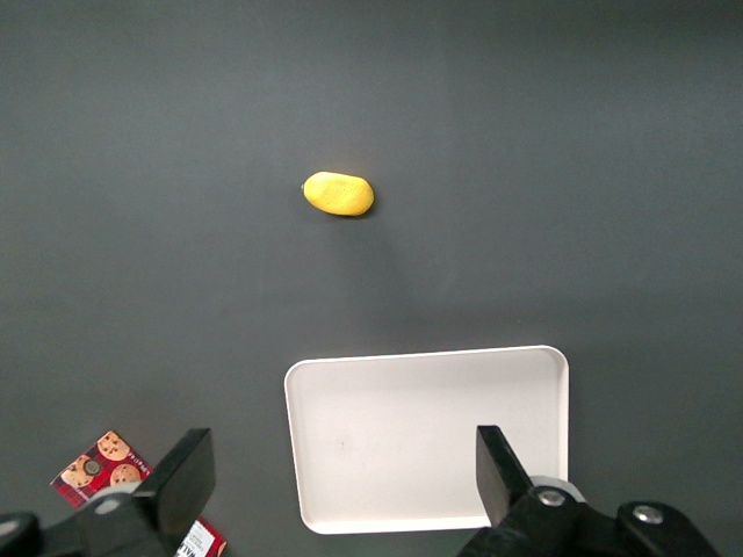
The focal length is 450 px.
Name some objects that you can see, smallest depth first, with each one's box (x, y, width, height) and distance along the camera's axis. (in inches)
1. yellow lemon: [303, 172, 71, 44]; 21.6 in
2. red cookie box: [50, 431, 176, 126]; 24.0 in
3. white tray: [284, 346, 284, 188]; 24.8 in

